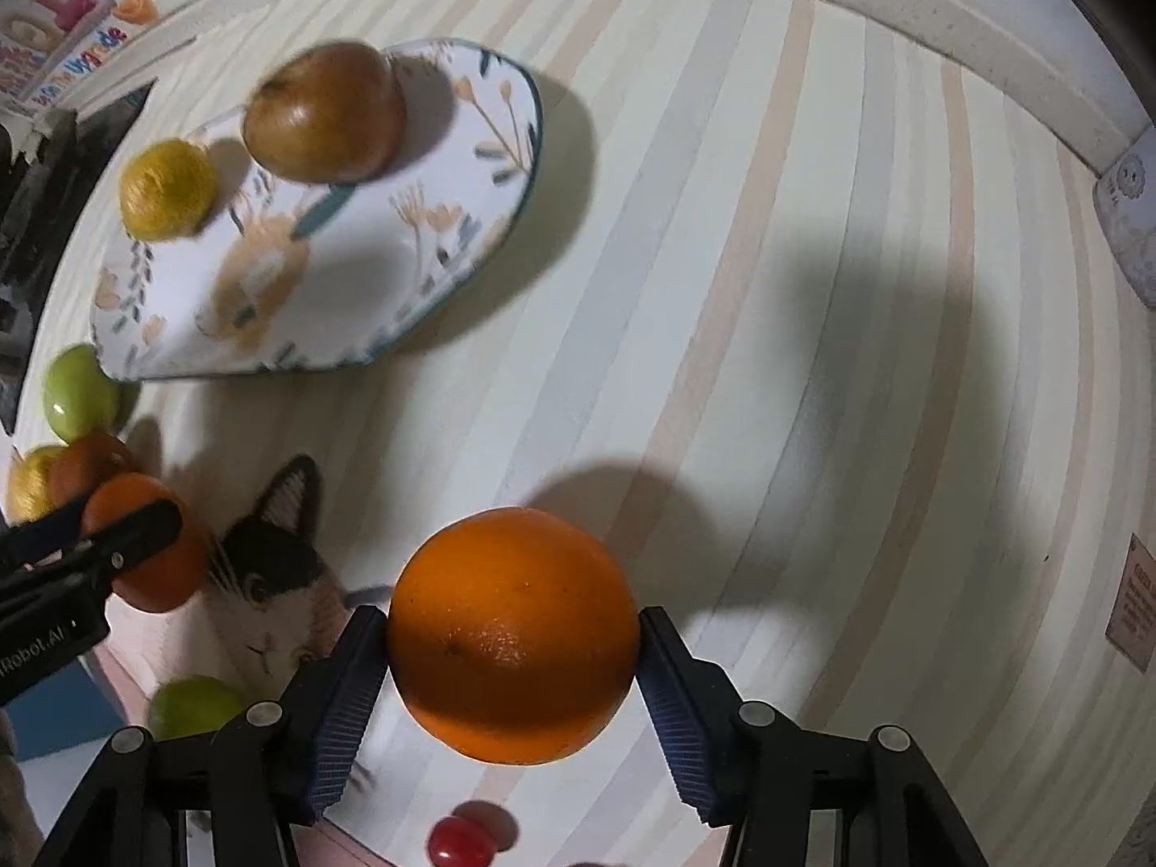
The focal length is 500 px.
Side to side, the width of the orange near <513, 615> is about 0.056 m.
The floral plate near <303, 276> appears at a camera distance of 0.179 m.
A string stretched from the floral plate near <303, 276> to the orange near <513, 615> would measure 0.163 m.
